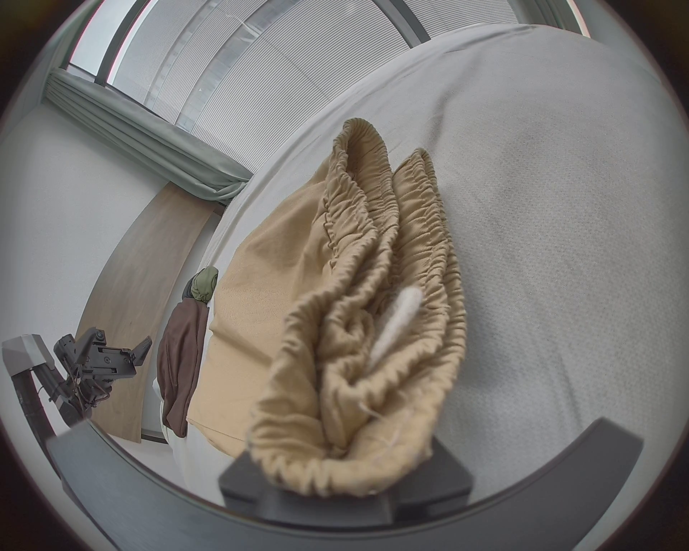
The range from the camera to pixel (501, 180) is 75 mm.
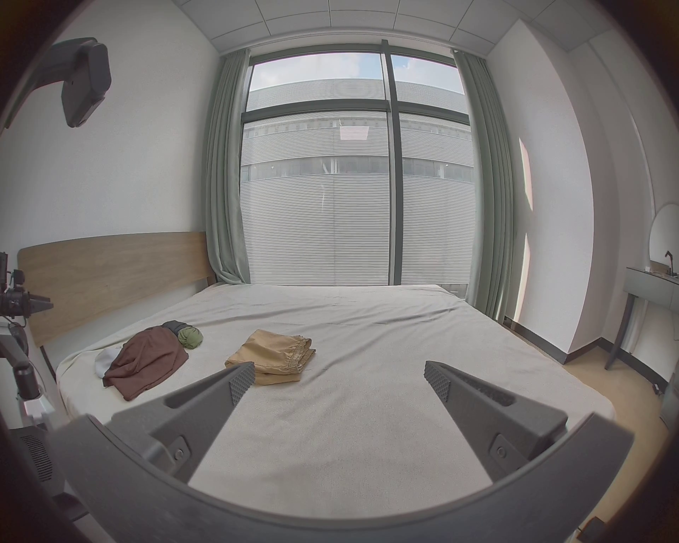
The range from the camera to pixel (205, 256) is 1364 mm.
